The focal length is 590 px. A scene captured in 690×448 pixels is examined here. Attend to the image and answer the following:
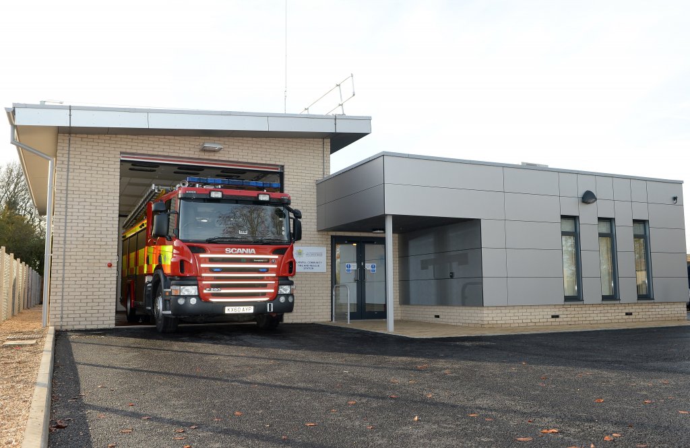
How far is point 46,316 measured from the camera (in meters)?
13.8

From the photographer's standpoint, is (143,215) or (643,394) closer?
(643,394)

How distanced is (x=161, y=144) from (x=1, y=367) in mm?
8332

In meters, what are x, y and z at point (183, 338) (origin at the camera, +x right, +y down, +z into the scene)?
(-3.24, 2.30, 11.83)

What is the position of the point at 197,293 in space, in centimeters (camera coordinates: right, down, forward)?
(-281, 133, 1127)

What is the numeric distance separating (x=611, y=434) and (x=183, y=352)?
275 inches

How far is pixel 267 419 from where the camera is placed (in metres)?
5.21

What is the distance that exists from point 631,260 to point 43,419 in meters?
16.0

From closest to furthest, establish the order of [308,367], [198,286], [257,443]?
[257,443] → [308,367] → [198,286]

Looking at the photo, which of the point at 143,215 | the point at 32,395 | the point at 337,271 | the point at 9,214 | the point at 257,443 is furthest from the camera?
the point at 9,214

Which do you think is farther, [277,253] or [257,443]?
[277,253]

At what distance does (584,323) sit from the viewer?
15828 millimetres

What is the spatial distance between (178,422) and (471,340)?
7467 mm

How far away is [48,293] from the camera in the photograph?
14562mm

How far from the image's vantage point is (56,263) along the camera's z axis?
13.8 metres

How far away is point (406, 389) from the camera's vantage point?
6.52 metres

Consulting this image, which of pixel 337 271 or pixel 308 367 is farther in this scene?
pixel 337 271

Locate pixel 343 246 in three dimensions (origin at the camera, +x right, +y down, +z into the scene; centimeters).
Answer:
(-3, 65, 1720)

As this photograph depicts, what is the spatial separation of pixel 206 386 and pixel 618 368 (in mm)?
5334

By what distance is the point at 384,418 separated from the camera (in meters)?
5.19

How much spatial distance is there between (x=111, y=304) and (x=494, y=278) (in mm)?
9313

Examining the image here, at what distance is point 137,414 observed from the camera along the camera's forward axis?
537 cm

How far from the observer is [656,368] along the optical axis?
785 centimetres
